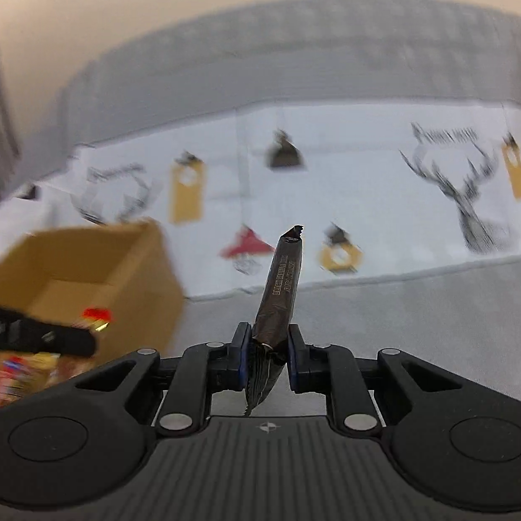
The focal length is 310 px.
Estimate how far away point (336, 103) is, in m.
0.482
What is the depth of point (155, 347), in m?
0.329
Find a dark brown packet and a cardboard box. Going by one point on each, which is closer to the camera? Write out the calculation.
Dark brown packet: pixel (268, 351), depth ≈ 11.8 cm
Cardboard box: pixel (58, 273), depth ≈ 44.0 cm
Depths: 11.8 < 44.0
Answer: dark brown packet
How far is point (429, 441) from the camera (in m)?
0.048
